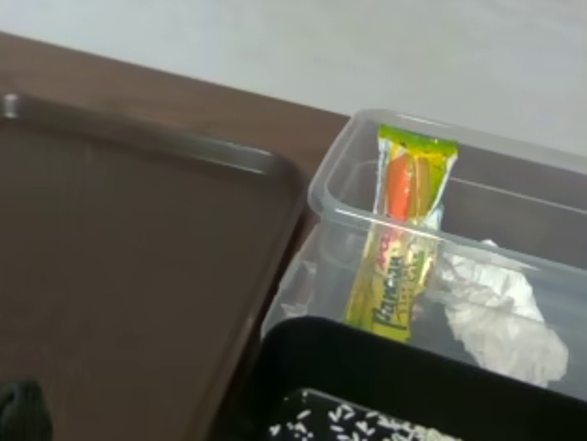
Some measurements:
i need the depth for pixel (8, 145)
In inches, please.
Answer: 18.8 inches from the camera.
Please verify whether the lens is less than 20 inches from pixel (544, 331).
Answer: yep
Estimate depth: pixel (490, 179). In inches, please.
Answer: 15.7 inches, roughly.
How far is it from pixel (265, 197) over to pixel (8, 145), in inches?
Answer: The distance is about 7.9 inches.
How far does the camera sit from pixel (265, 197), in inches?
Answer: The camera is 18.2 inches from pixel (265, 197).
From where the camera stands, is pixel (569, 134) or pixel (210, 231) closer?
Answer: Pixel (210, 231) is closer.
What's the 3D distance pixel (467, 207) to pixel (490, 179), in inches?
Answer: They're about 1.0 inches apart.
